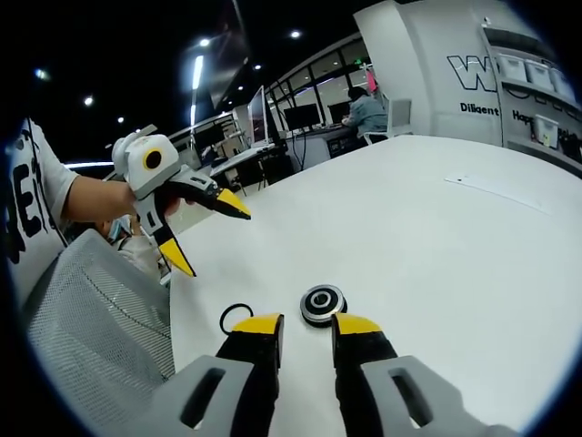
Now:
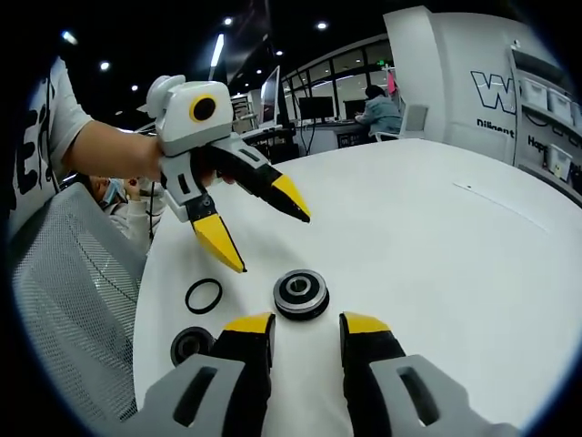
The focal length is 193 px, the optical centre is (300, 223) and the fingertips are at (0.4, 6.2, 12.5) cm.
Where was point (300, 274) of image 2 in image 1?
[321, 289]
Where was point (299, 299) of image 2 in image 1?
[322, 311]
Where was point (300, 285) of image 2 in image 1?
[322, 298]
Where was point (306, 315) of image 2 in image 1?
[328, 323]
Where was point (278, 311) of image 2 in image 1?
[305, 321]
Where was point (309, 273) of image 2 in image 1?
[328, 287]
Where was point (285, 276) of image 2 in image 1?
[309, 292]
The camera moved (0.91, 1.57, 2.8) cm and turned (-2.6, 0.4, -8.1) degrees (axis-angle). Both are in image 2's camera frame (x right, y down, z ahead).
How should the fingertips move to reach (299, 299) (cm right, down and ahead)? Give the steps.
In image 1: (322, 311)
Lens distortion: small
Without the rotation = (322, 311) rotated by (2.6, -0.4, 8.1) degrees = (308, 303)
Disparity in x = 308 - 299 = 9 px, too small to triangulate
Depth ~ 13.2 cm
Right of the camera ~ 0.0 cm
Down from the camera ~ 5.5 cm
From the fingertips = (right, down, depth) - fingertips = (0.0, 5.5, 13.2) - (0.4, 6.2, 12.5) = (-0.4, -0.7, 0.7) cm
Would closing now pinch that exact spot? maybe
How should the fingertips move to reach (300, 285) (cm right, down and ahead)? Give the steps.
In image 1: (322, 298)
Lens distortion: small
Without the rotation = (322, 298) rotated by (2.6, -0.4, 8.1) degrees = (310, 290)
Disparity in x = 310 - 300 = 10 px
Pixels from centre = 310 - 300 = 10 px
Depth = (focal length * move right - pixels from centre * move ahead) / disparity = (193 * 0.91 - 10 * 2.8) / 10 = (175.63 - 28) / 10 = 147.63 / 10 = 14.8 cm
Right of the camera = (x - centre x) * depth / focal length = (300 - 300) * 14.8 / 193 = 0.0 cm
Down from the camera = (y - centre y) * depth / focal length = (285 - 223) * 14.8 / 193 = 4.8 cm
From the fingertips = (right, down, depth) - fingertips = (0.0, 4.8, 14.8) - (0.4, 6.2, 12.5) = (-0.4, -1.4, 2.3) cm
Would closing now pinch that exact spot? no
